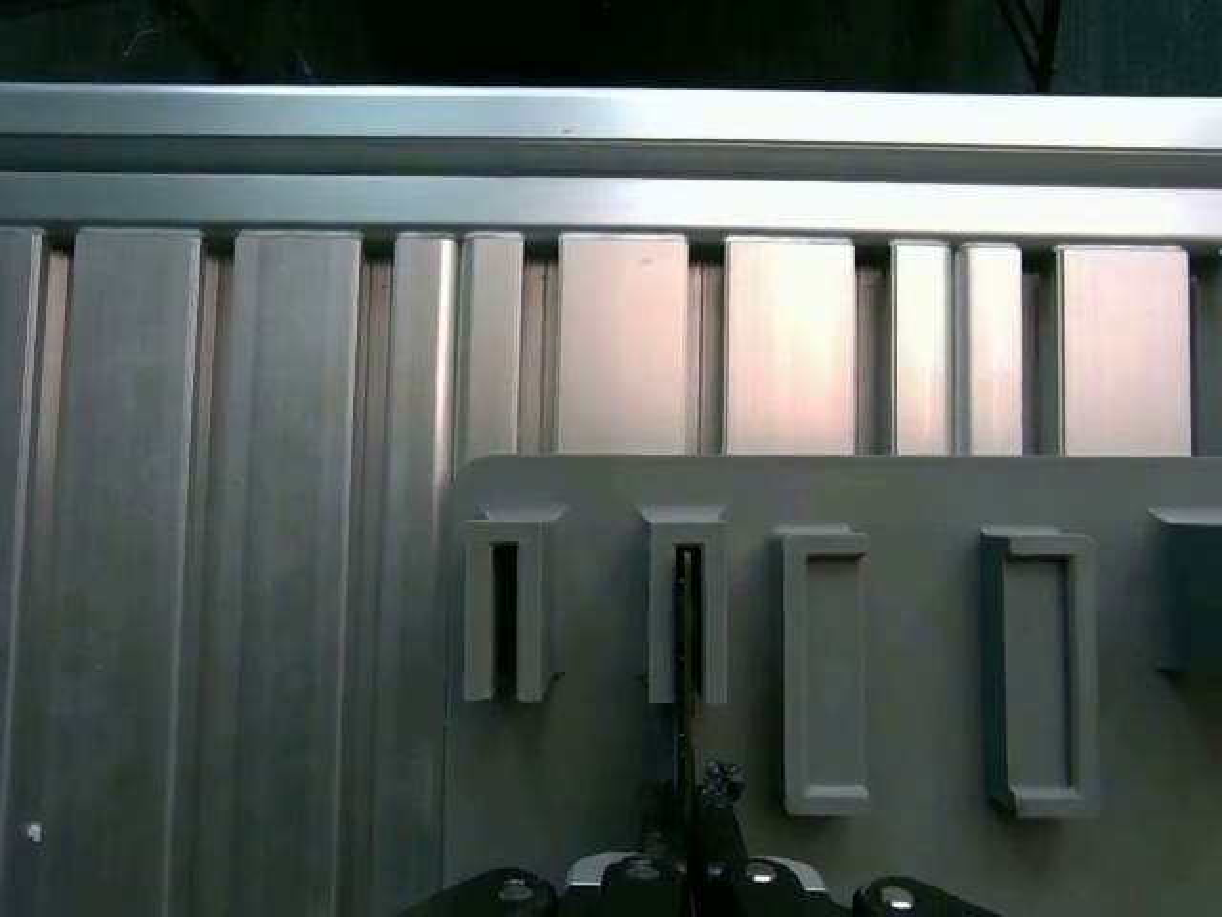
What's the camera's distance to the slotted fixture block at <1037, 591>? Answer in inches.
roughly 6.4 inches

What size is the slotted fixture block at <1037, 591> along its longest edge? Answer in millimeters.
roughly 61 millimeters

